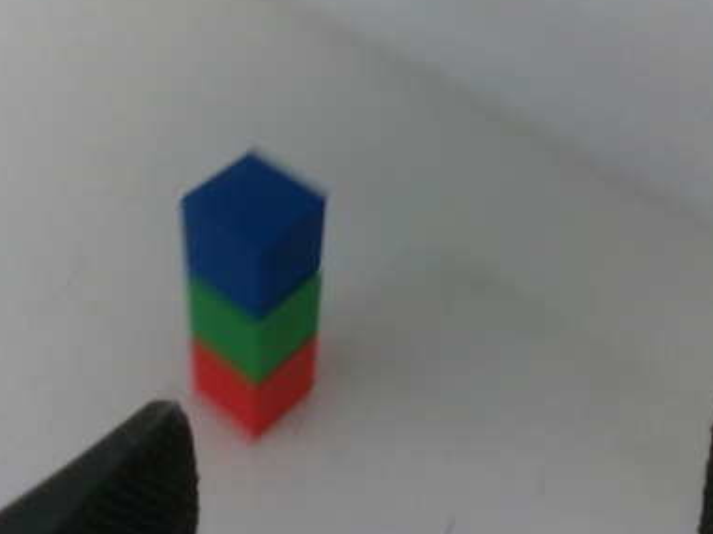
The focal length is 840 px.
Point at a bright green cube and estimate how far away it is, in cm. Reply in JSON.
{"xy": [254, 342], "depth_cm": 42.5}
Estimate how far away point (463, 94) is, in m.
0.76
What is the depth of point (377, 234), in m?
0.62
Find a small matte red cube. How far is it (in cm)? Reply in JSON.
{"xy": [254, 404], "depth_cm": 46.4}
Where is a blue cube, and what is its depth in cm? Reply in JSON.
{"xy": [254, 211], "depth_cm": 39.7}
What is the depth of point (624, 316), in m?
0.59
